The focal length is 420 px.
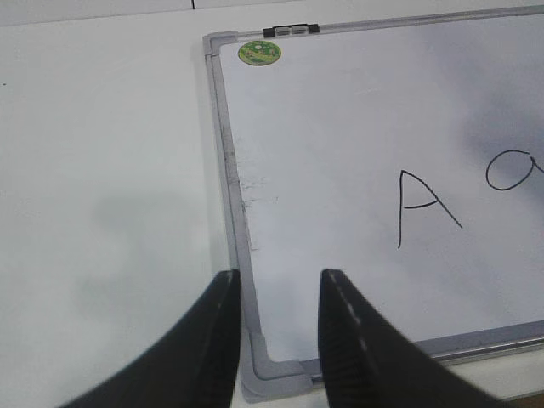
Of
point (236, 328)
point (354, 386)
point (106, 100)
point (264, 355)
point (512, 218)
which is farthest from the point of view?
point (106, 100)

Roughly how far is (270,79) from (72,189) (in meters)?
0.252

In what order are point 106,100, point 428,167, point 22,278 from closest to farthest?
point 22,278 < point 428,167 < point 106,100

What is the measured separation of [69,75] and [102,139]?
128 millimetres

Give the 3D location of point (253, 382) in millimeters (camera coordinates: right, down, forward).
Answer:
(-13, 132, 288)

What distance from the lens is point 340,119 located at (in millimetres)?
460

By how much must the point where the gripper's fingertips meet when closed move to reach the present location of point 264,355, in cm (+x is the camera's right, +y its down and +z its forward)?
(-0.8, 8.3, 18.0)

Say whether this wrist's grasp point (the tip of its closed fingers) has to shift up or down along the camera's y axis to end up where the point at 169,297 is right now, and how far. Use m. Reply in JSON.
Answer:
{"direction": "down", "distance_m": 0.049}

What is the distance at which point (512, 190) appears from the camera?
1.305 feet

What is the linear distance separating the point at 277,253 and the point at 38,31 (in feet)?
1.544

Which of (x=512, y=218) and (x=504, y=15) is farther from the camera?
(x=504, y=15)

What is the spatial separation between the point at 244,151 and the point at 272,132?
0.041m

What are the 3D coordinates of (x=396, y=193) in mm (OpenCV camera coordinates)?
(117, 3, 395)

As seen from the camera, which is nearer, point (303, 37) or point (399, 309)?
point (399, 309)

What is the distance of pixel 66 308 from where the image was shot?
0.327 m

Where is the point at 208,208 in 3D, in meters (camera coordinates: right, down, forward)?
(-0.059, 0.017, 0.387)

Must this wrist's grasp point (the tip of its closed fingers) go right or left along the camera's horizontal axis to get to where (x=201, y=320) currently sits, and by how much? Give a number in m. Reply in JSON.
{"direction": "left", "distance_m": 0.018}

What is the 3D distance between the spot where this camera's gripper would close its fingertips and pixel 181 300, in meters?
0.229

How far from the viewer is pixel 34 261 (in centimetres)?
35.2

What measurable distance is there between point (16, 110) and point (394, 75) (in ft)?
1.437

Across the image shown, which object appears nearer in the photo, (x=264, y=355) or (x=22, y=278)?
(x=264, y=355)

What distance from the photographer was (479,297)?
33.0 cm

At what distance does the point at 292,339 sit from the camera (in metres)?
0.309

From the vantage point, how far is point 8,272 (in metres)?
0.346

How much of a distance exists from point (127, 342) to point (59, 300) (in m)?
0.069

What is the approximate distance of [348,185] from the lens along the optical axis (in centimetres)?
40.1

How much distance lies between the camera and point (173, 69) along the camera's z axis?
0.520 meters
